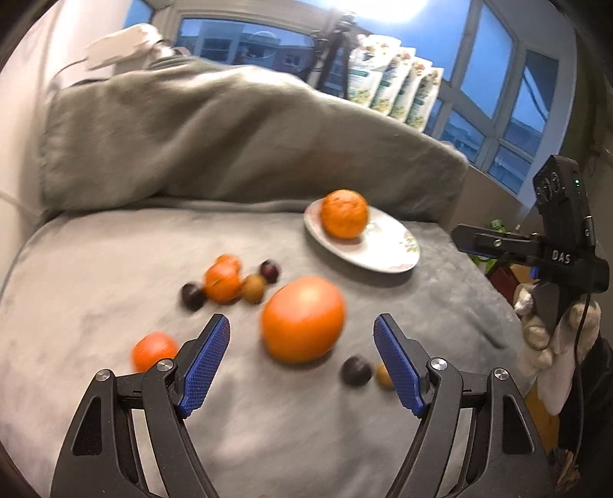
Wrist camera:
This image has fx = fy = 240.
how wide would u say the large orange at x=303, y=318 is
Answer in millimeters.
about 66 mm
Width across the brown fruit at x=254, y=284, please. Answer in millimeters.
about 22 mm
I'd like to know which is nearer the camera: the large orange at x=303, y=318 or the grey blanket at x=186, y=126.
the large orange
